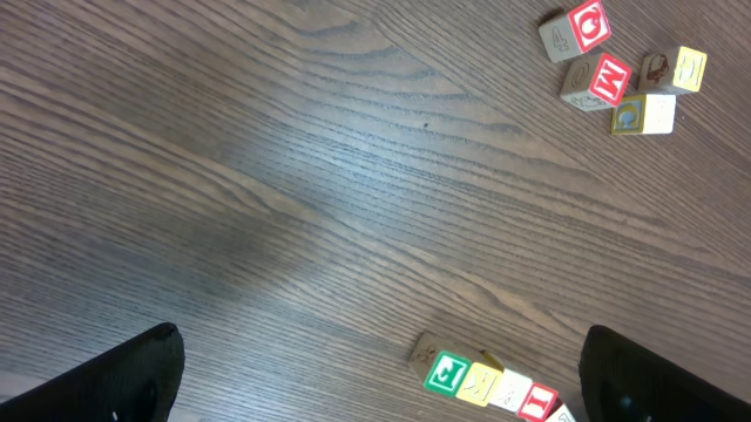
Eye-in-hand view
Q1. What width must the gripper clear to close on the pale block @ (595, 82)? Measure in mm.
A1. 43 mm

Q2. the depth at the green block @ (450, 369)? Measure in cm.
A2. 27.2 cm

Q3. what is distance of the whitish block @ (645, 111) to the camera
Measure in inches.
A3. 11.4 in

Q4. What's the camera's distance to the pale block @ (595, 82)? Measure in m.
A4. 0.273 m

